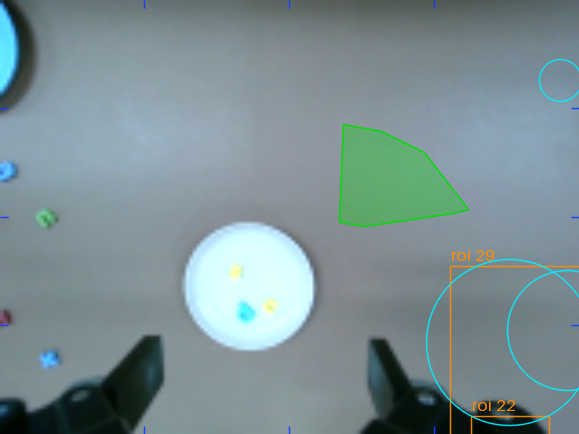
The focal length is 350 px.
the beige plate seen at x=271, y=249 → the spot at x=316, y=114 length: 21.5 centimetres
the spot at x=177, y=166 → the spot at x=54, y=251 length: 24.7 centimetres
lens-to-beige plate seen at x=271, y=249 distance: 54.2 centimetres
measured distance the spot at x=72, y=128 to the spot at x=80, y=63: 9.8 centimetres
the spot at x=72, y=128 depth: 53.9 centimetres
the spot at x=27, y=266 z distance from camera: 56.6 centimetres
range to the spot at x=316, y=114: 52.4 centimetres
